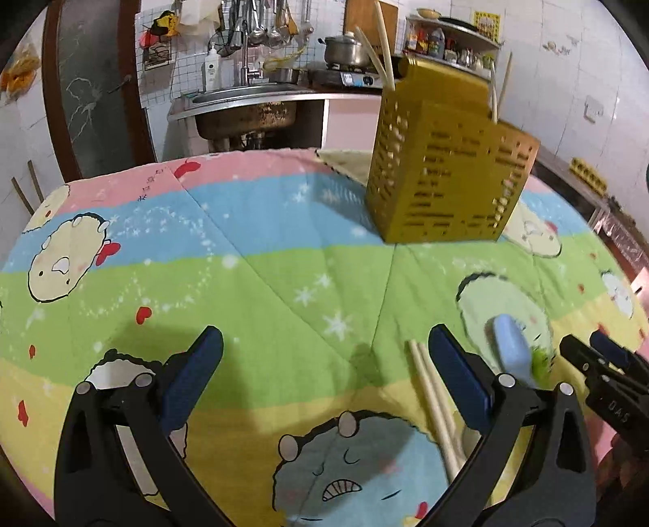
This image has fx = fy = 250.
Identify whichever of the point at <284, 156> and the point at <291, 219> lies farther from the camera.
The point at <284, 156>
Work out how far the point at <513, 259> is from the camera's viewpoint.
Approx. 21.6 cm
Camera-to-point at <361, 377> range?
Approx. 13.4 cm
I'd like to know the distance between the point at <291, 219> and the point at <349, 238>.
Approx. 5.6 cm
